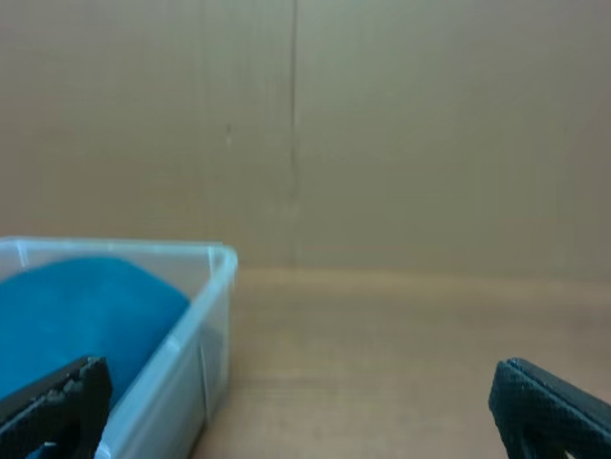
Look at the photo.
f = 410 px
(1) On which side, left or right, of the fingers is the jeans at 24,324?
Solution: left
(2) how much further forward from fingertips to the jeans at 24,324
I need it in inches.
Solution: 6.4
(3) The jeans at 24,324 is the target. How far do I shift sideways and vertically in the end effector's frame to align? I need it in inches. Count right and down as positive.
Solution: [-7.7, 4.4]
